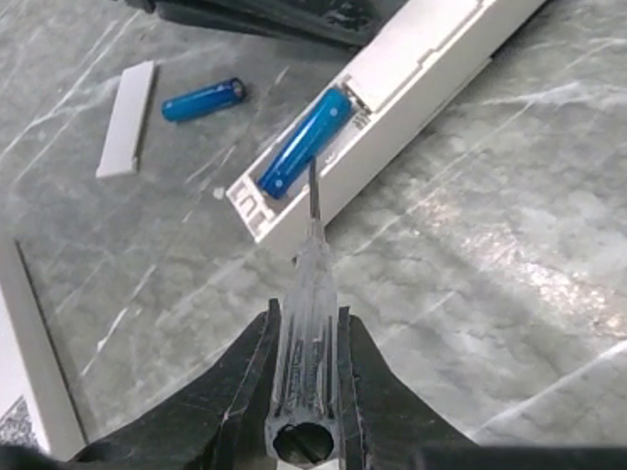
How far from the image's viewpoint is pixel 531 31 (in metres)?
0.22

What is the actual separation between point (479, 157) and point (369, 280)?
5.4 centimetres

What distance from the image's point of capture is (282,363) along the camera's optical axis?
124 millimetres

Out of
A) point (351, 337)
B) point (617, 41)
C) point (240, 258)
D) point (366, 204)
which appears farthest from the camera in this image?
point (240, 258)

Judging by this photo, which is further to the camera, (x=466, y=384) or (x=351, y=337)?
(x=466, y=384)

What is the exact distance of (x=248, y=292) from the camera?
0.25 m

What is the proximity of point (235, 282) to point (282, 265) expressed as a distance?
0.02 meters

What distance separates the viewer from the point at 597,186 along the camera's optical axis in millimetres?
190

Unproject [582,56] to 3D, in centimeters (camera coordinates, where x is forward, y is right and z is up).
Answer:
(20.7, 8.5, 5.6)

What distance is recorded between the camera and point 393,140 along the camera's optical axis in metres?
0.23

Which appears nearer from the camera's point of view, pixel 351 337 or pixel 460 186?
pixel 351 337

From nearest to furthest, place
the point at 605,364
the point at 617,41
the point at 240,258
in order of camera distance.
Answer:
the point at 605,364, the point at 617,41, the point at 240,258

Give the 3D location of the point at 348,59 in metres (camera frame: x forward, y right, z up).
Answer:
(0.264, 0.014, 0.070)

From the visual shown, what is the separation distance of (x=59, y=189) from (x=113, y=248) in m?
0.07

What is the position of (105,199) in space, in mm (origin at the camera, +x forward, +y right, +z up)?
(325, -101, 17)

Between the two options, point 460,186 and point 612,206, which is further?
point 460,186

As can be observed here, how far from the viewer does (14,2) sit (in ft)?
1.53

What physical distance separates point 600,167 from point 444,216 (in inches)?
1.97

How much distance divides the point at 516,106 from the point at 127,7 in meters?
0.25

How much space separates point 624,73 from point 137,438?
0.589 feet

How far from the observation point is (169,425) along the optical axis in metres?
0.09

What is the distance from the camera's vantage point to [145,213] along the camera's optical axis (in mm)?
304

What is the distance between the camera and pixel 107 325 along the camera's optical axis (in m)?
0.29
